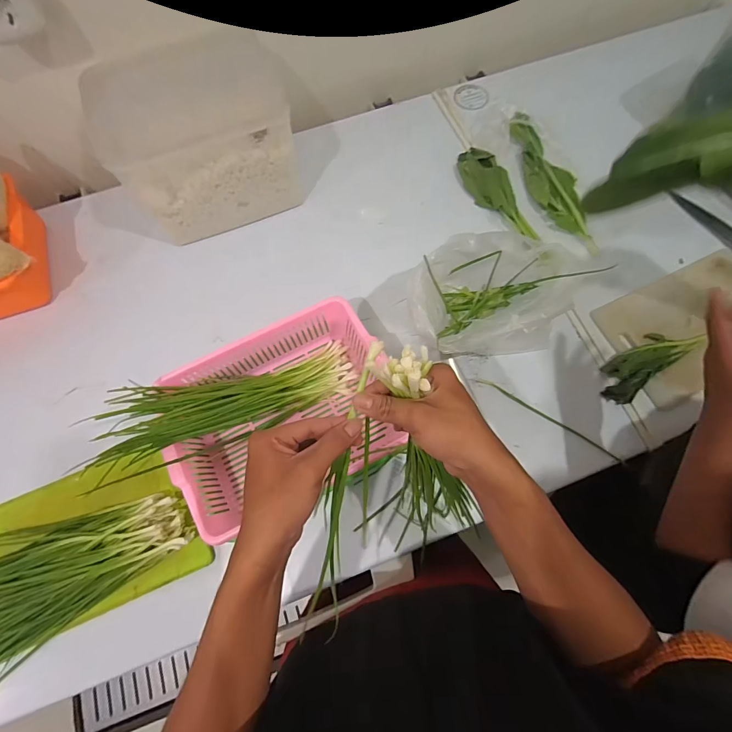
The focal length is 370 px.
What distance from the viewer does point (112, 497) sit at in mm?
566

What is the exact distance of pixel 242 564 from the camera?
0.282m

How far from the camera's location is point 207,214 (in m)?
0.653

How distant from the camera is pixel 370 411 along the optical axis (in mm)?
329

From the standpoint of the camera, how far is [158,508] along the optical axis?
0.510m

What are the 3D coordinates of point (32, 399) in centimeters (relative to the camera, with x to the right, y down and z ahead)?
(-56.7, 5.6, 62.9)

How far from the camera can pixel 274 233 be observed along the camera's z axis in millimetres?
721

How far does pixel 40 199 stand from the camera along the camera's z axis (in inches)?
30.01

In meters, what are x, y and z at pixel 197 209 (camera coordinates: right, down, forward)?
(-0.292, -0.270, 0.641)

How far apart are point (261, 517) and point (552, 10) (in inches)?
45.67

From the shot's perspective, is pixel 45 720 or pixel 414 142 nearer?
pixel 414 142

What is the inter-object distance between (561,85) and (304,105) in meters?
0.533

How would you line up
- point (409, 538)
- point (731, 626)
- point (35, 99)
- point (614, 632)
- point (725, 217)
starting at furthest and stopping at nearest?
point (725, 217)
point (35, 99)
point (409, 538)
point (731, 626)
point (614, 632)

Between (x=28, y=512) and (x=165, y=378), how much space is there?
315 mm

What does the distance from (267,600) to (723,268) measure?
0.870 m

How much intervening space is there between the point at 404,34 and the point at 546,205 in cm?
51.8

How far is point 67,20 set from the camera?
55.5 cm

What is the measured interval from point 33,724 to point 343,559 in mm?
1716

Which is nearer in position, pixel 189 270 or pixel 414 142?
pixel 189 270

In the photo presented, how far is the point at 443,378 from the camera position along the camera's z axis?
0.324m

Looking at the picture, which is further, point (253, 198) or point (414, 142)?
point (414, 142)

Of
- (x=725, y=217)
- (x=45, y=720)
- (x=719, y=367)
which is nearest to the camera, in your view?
(x=719, y=367)

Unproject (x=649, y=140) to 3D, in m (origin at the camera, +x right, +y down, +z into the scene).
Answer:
(0.292, -0.232, 0.381)
